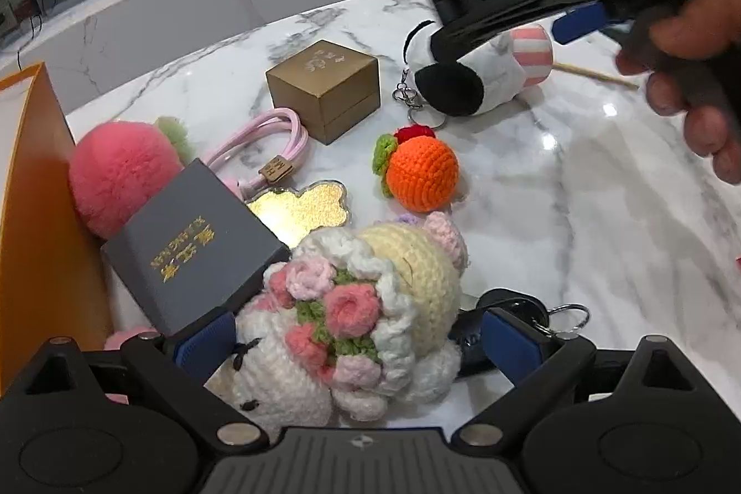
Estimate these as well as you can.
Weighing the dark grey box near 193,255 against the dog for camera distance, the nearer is the dark grey box.
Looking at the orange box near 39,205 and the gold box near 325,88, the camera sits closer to the orange box.
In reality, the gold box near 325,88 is 0.066m wide.
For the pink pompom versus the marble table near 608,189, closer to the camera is the pink pompom.
